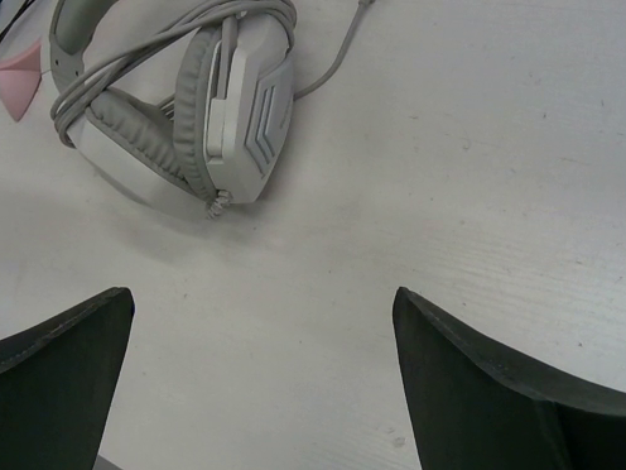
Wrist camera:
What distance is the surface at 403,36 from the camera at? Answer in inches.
13.8 inches
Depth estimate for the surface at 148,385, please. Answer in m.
0.355 metres
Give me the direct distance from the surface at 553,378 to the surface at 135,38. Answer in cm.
44.7 centimetres
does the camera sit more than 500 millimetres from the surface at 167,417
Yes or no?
No
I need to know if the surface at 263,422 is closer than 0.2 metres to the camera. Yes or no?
No
